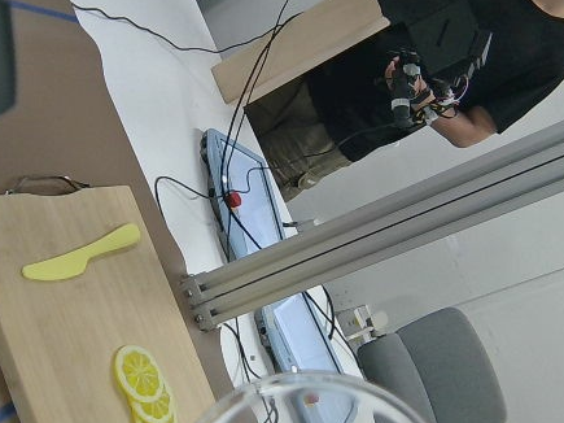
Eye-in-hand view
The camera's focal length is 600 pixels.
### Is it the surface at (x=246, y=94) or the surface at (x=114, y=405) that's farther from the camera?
The surface at (x=246, y=94) is further.

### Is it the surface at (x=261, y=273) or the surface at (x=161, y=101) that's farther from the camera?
The surface at (x=161, y=101) is further.

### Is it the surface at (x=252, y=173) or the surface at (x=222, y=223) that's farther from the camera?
The surface at (x=252, y=173) is further.

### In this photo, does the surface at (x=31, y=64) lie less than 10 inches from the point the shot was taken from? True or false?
False

